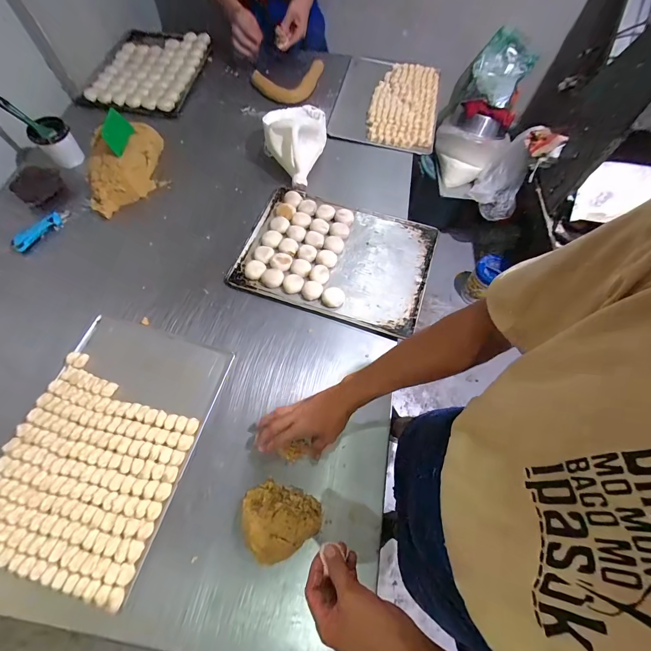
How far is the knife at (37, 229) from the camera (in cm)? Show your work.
Edges: (13, 249), (68, 211)
Actual size parallel to the image plane ~ 17.5 cm
Size in the image = sqrt((68 - 13)**2 + (249 - 211)**2) = 67 px
Focal length ~ 320 px
Distance = focal length * actual size / size in the image = 320 * 17.5 / 67 = 83.6 cm
